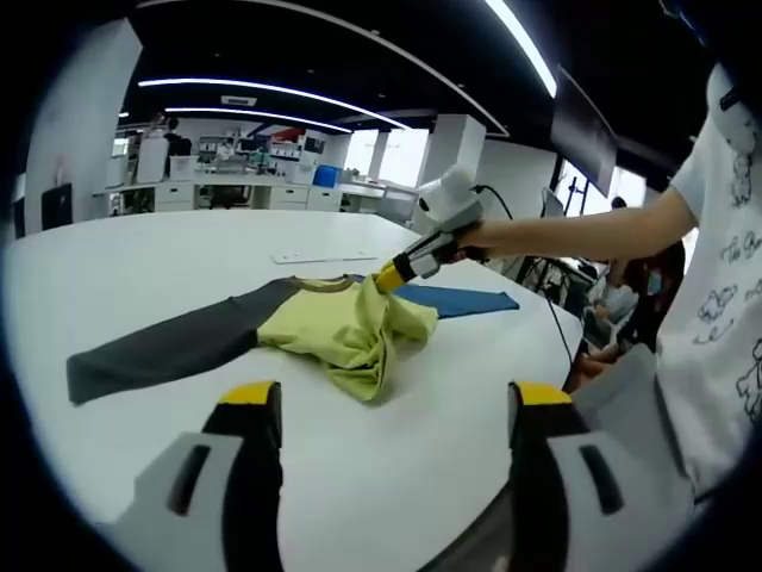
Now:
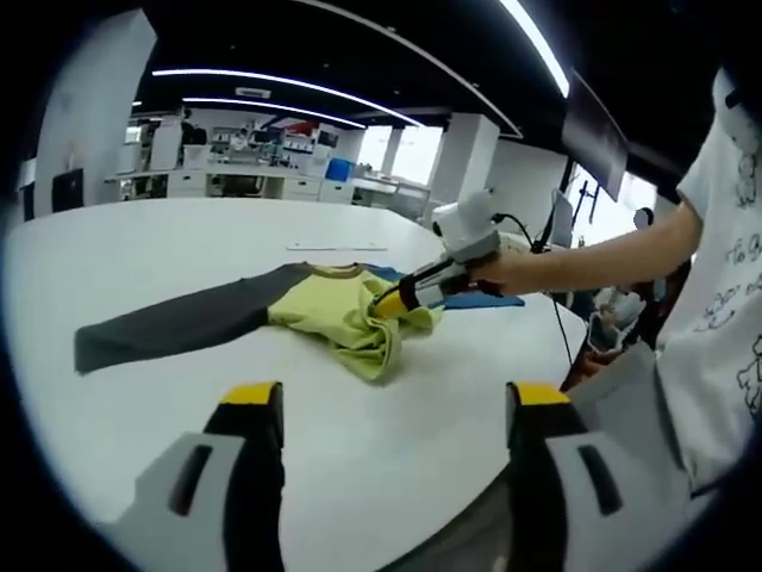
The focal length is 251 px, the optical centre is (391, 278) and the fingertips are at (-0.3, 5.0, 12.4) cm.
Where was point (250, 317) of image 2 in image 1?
[240, 339]
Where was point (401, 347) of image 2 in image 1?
[396, 363]
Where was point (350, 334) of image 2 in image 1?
[343, 353]
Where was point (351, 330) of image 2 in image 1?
[344, 349]
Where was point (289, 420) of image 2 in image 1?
[287, 427]
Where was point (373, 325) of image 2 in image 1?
[366, 342]
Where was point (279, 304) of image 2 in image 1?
[268, 324]
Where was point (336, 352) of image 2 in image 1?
[330, 372]
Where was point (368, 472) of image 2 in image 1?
[368, 494]
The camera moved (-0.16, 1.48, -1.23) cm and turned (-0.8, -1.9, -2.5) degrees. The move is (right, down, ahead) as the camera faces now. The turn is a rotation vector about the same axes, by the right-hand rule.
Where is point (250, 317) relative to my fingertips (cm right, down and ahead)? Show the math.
In image 1: (240, 339)
Lens distortion: too large to triangulate
Estimated depth ≈ 29.8 cm
Right of the camera ≈ -19.0 cm
Down from the camera ≈ 5.3 cm
From the fingertips = (right, down, depth) − fingertips = (-19.0, 5.3, 29.8) − (-0.3, 5.0, 12.4) = (-18.7, 0.3, 17.4) cm
Between the fingers? no
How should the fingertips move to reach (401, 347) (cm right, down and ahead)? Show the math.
In image 1: (396, 363)
Lens distortion: too large to triangulate
Estimated depth ≈ 34.9 cm
Right of the camera ≈ 1.5 cm
Down from the camera ≈ 9.8 cm
From the fingertips = (right, down, depth) − fingertips = (1.5, 9.8, 34.9) − (-0.3, 5.0, 12.4) = (1.8, 4.8, 22.5) cm
Between the fingers? no
